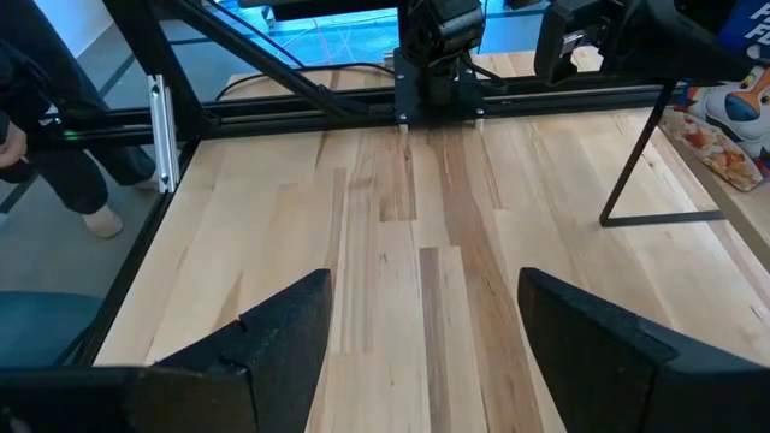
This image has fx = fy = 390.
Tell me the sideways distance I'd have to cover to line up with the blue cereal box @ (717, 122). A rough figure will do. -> 22 cm to the right
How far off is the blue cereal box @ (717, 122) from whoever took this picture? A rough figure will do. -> 28 cm
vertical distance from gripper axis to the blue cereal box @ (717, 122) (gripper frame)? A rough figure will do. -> 2 cm up
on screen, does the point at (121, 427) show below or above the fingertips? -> below
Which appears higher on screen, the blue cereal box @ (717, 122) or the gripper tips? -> the blue cereal box @ (717, 122)
